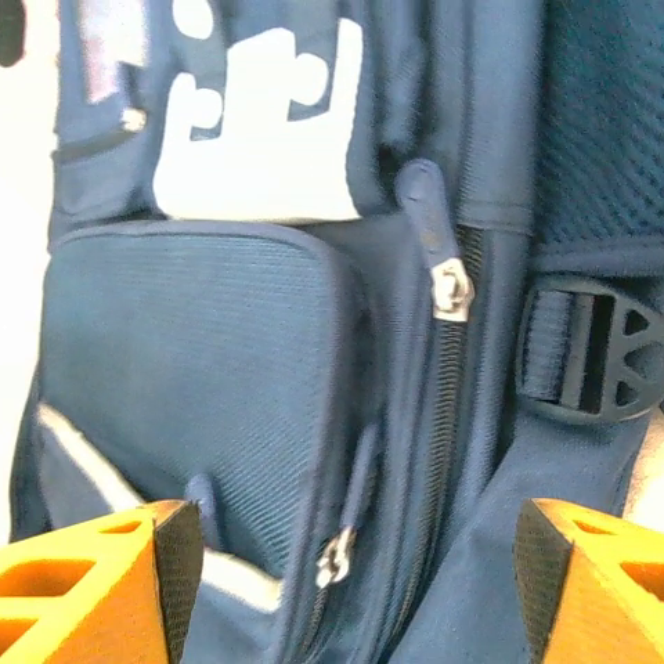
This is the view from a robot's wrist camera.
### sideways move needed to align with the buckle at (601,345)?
5.2cm right

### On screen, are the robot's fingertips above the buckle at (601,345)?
no

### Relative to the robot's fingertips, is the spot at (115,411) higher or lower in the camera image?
higher

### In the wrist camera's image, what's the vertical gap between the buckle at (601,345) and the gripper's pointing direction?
1.7cm up

